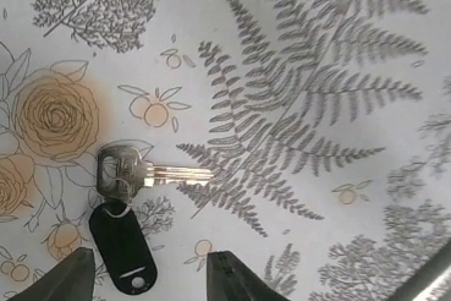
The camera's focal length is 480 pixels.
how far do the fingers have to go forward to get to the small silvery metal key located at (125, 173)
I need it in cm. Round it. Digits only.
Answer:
7
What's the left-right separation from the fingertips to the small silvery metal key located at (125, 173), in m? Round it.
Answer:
left: 0.01
